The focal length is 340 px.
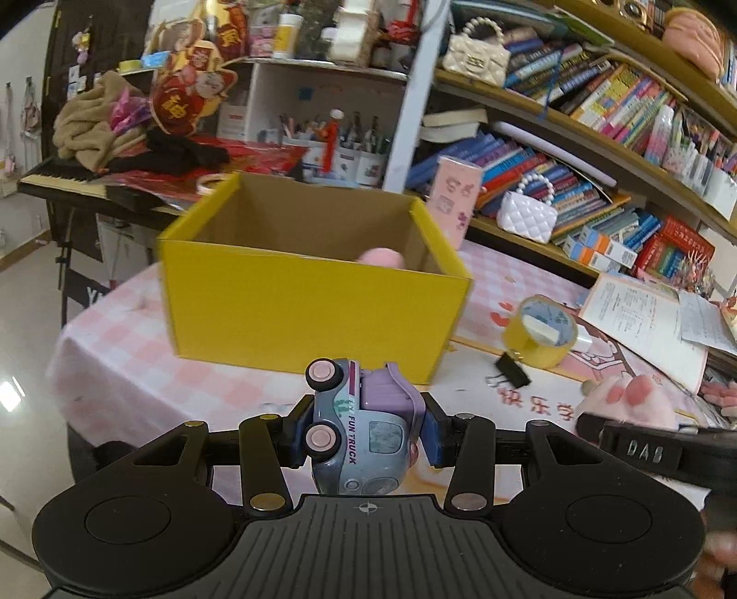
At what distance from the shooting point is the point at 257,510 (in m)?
0.06

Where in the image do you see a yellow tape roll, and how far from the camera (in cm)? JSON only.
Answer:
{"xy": [539, 330], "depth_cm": 37.8}

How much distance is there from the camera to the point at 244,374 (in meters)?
0.28

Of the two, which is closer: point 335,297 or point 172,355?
point 335,297

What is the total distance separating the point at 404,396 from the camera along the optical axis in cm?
12.2

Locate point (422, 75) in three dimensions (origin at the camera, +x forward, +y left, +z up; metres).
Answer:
(0.540, -0.101, 0.471)

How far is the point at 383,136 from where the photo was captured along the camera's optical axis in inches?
32.58

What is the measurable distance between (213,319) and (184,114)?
731 mm

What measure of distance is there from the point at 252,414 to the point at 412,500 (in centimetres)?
22.1

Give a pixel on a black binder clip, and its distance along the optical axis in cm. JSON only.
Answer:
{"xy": [511, 371], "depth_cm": 34.9}

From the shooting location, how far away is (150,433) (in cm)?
27.4

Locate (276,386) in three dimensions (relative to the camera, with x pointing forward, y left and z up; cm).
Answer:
(28.2, 8.0, -5.8)

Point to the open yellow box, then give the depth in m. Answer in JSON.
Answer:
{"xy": [304, 307], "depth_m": 0.255}

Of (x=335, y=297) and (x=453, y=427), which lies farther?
(x=335, y=297)

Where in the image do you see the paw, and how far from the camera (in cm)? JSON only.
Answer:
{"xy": [631, 403], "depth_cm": 17.1}

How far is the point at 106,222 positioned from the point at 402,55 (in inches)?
48.00

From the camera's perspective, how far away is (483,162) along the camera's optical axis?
67.7cm

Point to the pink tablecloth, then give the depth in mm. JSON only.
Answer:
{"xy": [115, 364], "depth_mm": 249}

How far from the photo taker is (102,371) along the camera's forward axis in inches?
9.92

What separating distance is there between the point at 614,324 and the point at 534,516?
605 millimetres

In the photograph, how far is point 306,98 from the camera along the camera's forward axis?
0.88m

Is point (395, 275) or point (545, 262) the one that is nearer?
point (395, 275)
